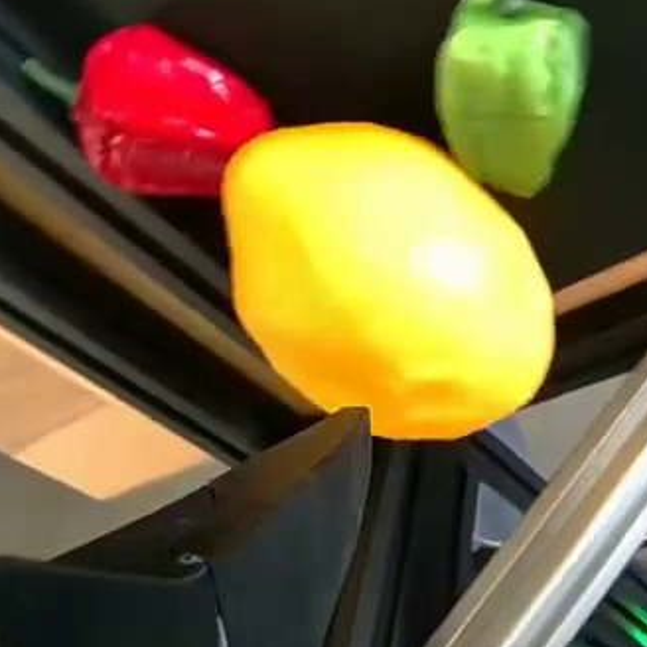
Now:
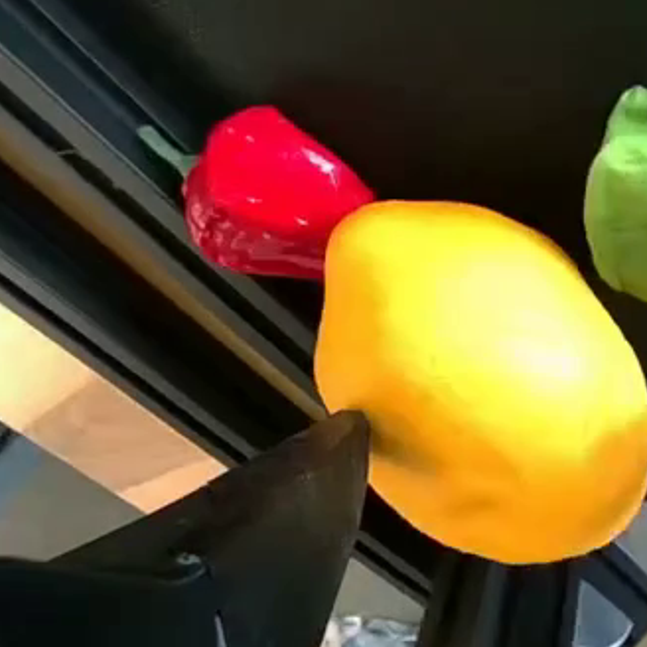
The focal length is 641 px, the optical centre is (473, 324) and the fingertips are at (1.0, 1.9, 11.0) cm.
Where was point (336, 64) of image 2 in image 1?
out of view
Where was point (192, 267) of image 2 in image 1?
[84, 198]
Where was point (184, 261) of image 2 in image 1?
[76, 193]
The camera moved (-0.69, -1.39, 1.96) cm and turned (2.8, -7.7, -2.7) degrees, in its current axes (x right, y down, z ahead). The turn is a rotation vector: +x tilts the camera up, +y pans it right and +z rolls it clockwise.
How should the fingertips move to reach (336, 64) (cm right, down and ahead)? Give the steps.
Same point in image 1: out of view, so can't triangulate
Estimated depth ≈ 12.4 cm
Right of the camera = (x - centre x) × depth / focal length = (336 - 473) × 12.4 / 641 = -2.7 cm
Down from the camera = (y - centre y) × depth / focal length = (64 - 324) × 12.4 / 641 = -5.0 cm
From the fingertips = (right, down, depth) - fingertips = (-2.7, -5.0, 12.4) - (1.0, 1.9, 11.0) = (-3.7, -6.9, 1.4) cm
Would the fingertips close on that exact spot? no
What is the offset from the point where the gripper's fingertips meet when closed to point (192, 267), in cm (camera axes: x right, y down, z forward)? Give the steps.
Same point in image 1: (84, 198)
Lens distortion: small
Without the rotation = (84, 198) rotated by (-2.8, 7.7, 2.7) degrees = (201, 223)
Parallax in y = 223 - 267 = -44 px
Pixels from centre = 223 - 324 = -101 px
Depth = (focal length × move down - pixels from centre × move ahead) / parallax = (641 × (-1.39) - (-101) × 1.96) / (-44) = (-890.99 - (-197.96)) / (-44) = -693.03 / (-44) = 15.8 cm
Right of the camera = (x - centre x) × depth / focal length = (192 - 473) × 15.8 / 641 = -6.9 cm
Down from the camera = (y - centre y) × depth / focal length = (267 - 324) × 15.8 / 641 = -1.4 cm
From the fingertips = (right, down, depth) - fingertips = (-6.9, -1.4, 15.8) - (1.0, 1.9, 11.0) = (-7.9, -3.3, 4.8) cm
Would the fingertips close on that exact spot? no
